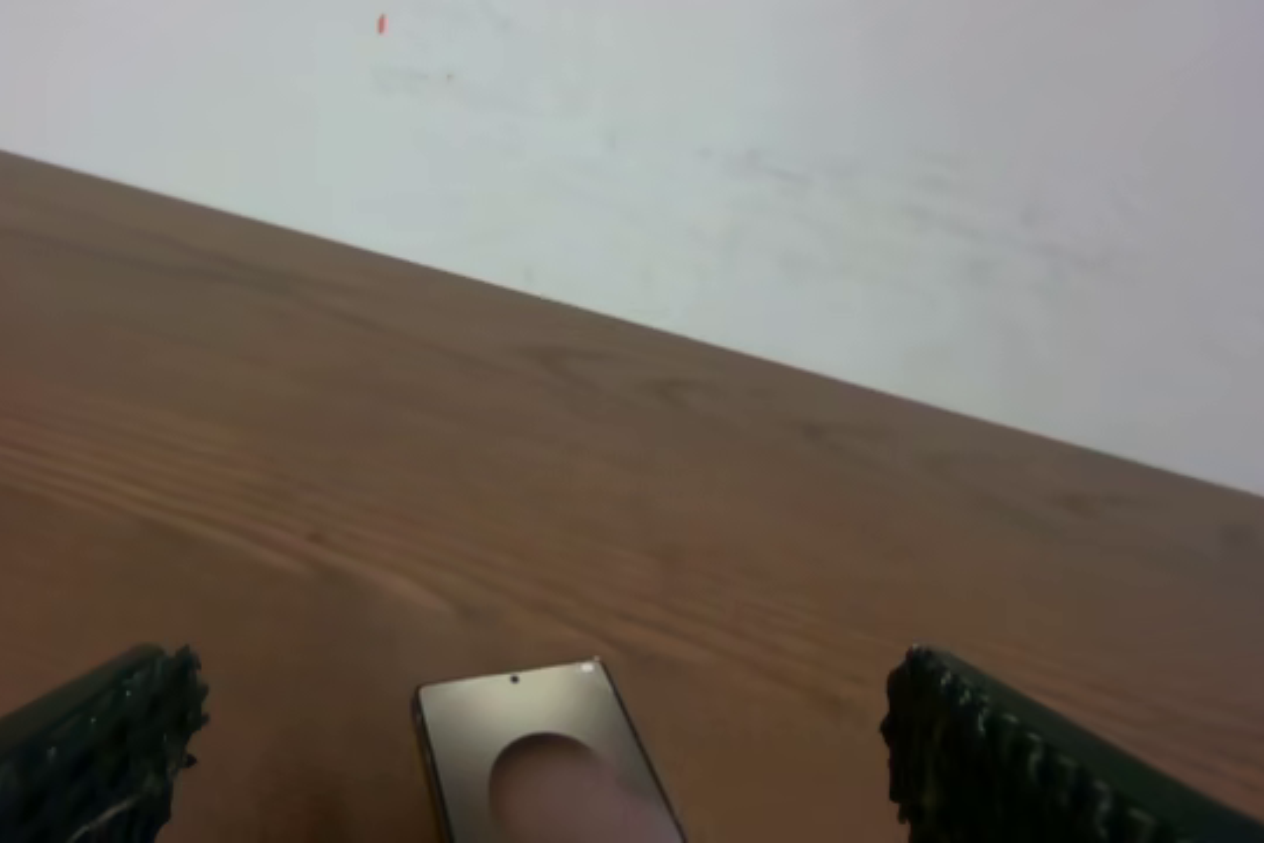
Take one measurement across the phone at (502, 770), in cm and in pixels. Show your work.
Physical size ≈ 7.7 cm
Opposite edges: (428, 782), (641, 750)
Size in the image = sqrt((641 - 428)^2 + (782 - 750)^2) = 215 px
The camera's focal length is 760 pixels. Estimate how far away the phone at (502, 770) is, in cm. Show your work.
Distance from the camera = focal length * physical size / size in the image = 760 * 7.7 / 215 = 27.2 cm
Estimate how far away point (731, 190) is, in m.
0.565
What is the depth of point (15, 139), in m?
0.607
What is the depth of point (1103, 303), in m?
0.578
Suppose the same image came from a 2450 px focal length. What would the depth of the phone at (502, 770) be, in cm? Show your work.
Distance from the camera = focal length * physical size / size in the image = 2450 * 7.7 / 215 = 87.7 cm
